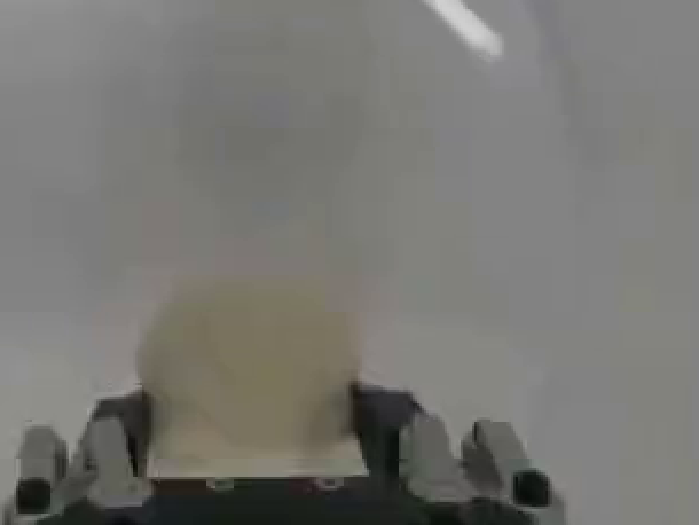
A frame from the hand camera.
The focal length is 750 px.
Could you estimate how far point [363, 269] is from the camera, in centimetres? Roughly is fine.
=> around 29 cm
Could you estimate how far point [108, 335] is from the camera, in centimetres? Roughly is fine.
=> around 26 cm
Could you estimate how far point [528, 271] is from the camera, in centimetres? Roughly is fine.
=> around 30 cm
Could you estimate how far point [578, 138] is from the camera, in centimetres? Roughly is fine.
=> around 33 cm
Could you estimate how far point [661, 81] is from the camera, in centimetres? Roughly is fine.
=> around 35 cm
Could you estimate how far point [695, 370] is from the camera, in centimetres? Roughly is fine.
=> around 37 cm
